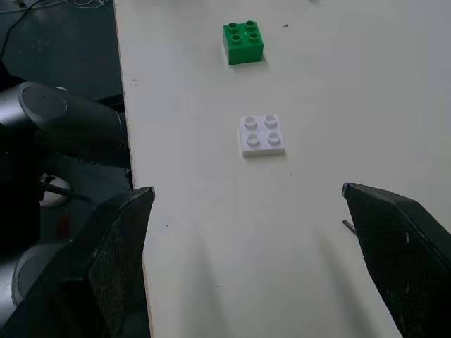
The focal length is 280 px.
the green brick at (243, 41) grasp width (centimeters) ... 3.4
